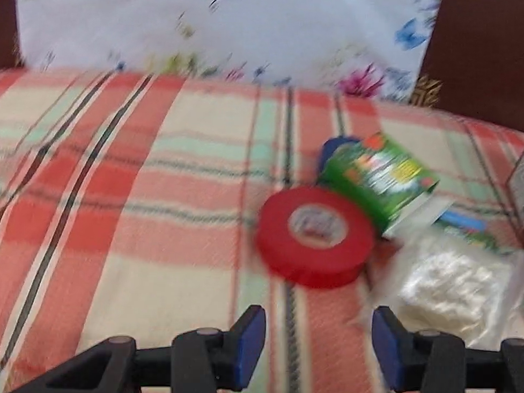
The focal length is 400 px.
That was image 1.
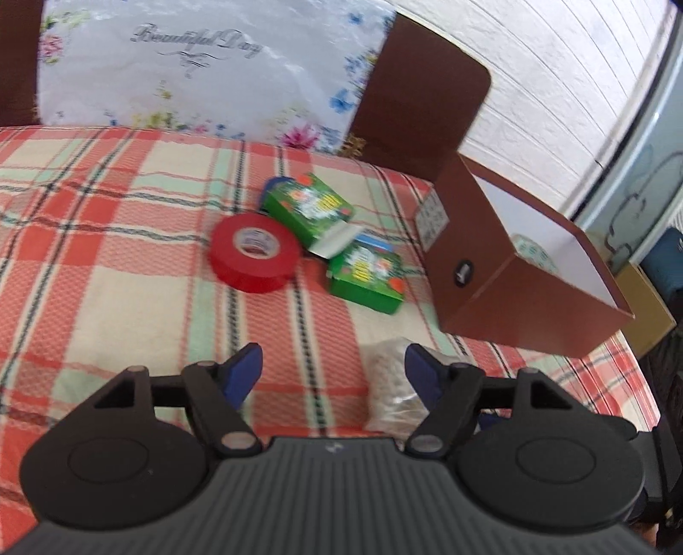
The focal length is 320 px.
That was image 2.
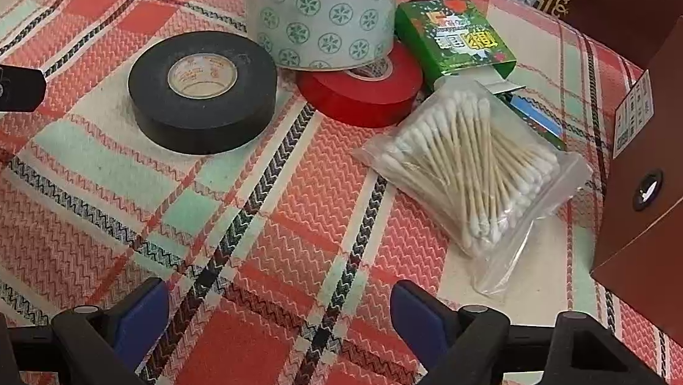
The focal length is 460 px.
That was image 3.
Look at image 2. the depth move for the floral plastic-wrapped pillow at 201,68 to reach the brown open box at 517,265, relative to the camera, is closer
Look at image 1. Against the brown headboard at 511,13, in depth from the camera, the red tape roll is closer.
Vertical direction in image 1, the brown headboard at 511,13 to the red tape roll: down.
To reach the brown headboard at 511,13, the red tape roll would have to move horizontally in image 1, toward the right.
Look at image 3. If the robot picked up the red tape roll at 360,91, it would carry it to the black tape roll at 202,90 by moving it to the left in the frame.
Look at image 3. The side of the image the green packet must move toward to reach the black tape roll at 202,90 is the left.
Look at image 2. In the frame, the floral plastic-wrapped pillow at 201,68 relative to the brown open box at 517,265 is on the left.
